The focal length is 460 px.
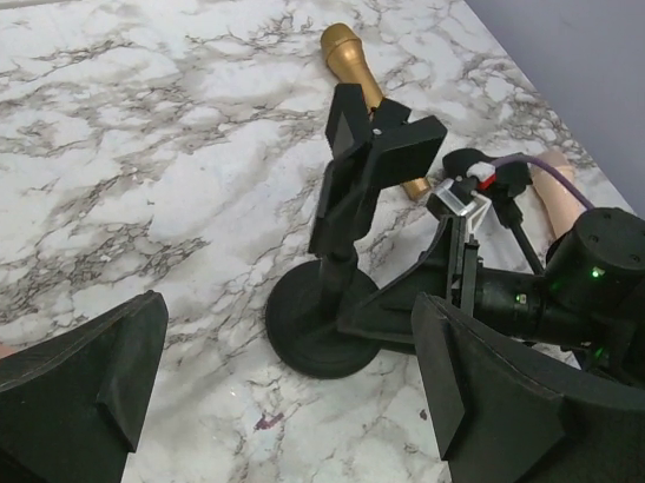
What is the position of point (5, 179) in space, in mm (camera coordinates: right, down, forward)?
(-281, -55, 398)

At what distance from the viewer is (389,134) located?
192 mm

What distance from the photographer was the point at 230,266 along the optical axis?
430 millimetres

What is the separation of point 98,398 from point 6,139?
41.7 cm

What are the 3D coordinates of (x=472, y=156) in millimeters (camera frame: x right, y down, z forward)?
(170, -97, 532)

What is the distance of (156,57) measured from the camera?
20.00 inches

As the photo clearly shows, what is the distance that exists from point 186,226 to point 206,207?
0.03m

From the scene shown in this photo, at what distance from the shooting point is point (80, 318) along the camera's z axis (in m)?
0.37

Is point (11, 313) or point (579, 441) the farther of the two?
point (11, 313)

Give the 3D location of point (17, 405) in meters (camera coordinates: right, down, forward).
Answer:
(-0.049, 0.026, 0.072)

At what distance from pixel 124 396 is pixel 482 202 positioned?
0.37 meters

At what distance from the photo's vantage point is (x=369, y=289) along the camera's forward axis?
16.83 inches

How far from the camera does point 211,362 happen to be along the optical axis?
388 millimetres

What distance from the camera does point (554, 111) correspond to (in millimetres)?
716

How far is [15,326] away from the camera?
1.157 ft

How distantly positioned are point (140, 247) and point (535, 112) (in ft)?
1.89

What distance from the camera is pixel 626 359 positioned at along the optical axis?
0.34 meters

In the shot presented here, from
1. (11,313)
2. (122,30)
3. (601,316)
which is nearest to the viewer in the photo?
(601,316)

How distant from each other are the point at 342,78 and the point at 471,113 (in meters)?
0.19

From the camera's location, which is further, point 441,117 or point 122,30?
point 441,117

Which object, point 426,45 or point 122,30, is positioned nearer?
point 122,30

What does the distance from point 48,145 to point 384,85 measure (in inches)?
15.62

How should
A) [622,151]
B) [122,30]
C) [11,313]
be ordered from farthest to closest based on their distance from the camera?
[622,151] → [122,30] → [11,313]
